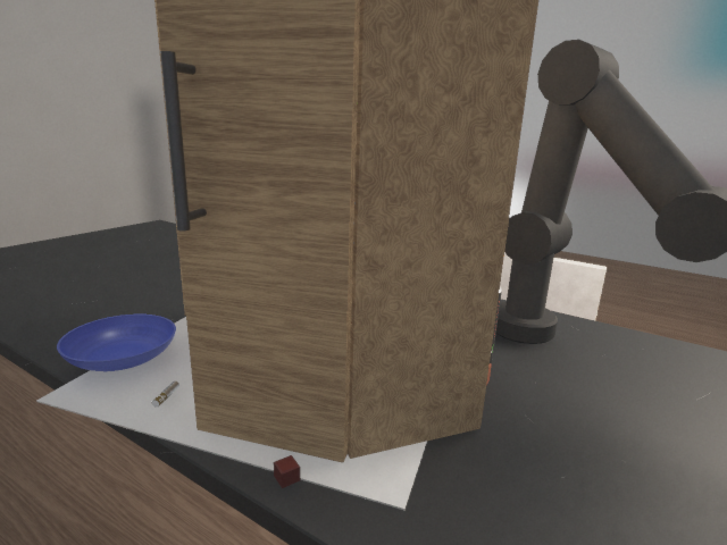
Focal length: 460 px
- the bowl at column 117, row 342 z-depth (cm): 70
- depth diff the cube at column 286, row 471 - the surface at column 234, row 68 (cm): 6
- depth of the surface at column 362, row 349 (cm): 45
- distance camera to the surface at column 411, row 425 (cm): 50
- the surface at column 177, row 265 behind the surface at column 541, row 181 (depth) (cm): 39
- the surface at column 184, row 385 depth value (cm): 61
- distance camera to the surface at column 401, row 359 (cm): 47
